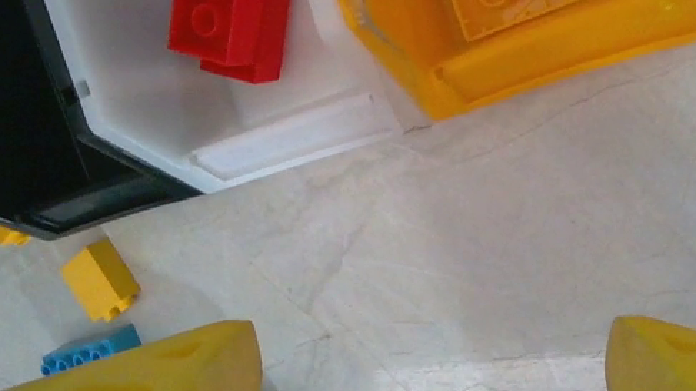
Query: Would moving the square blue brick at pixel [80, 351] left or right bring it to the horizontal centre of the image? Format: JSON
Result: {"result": "right"}
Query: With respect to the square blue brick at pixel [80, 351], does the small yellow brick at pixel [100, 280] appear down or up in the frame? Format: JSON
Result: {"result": "up"}
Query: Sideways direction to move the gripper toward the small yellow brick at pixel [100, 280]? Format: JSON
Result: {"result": "left"}
